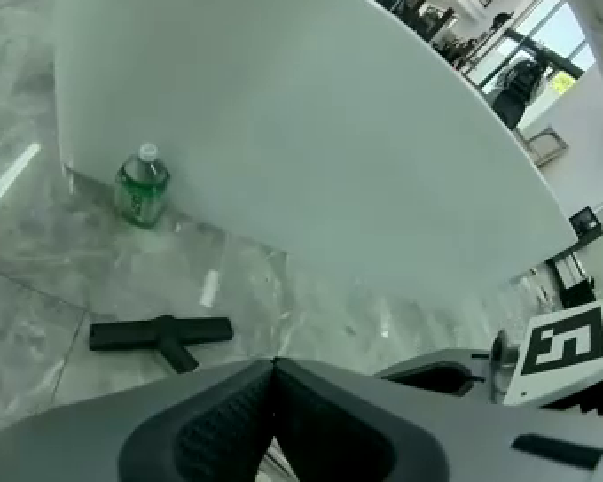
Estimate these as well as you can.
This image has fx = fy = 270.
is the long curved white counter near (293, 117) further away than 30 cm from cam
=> Yep.
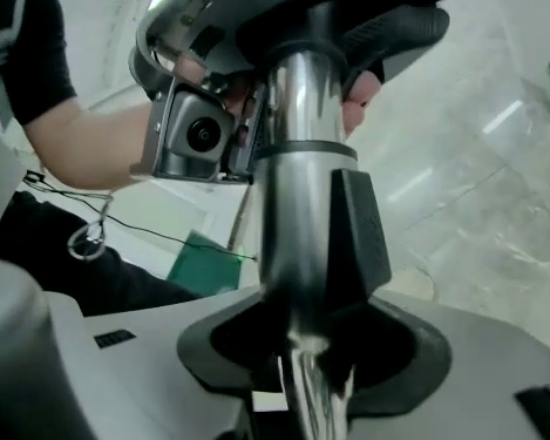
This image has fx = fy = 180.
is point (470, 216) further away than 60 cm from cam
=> Nope.
